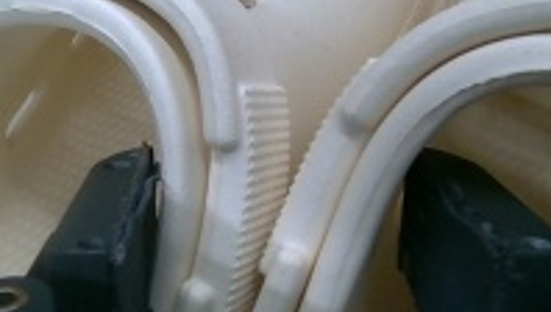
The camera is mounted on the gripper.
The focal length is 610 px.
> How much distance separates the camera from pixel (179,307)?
8.4 cm
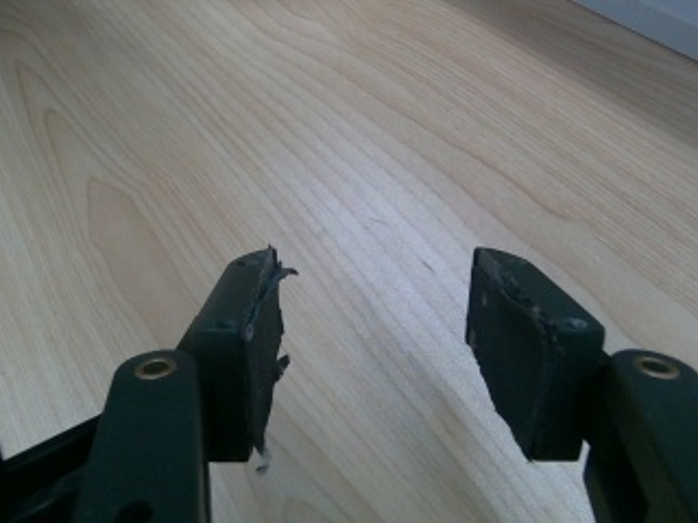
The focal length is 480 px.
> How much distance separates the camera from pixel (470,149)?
18.5 cm
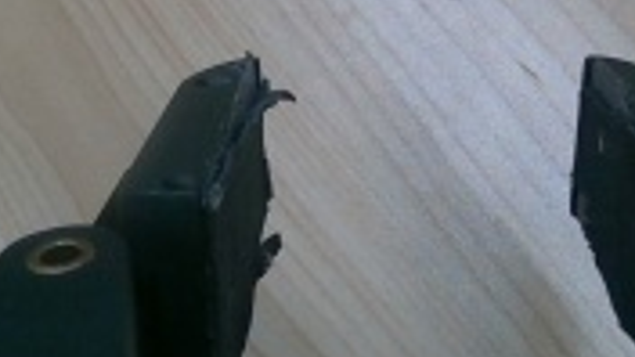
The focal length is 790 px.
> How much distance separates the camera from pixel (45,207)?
17.1 cm
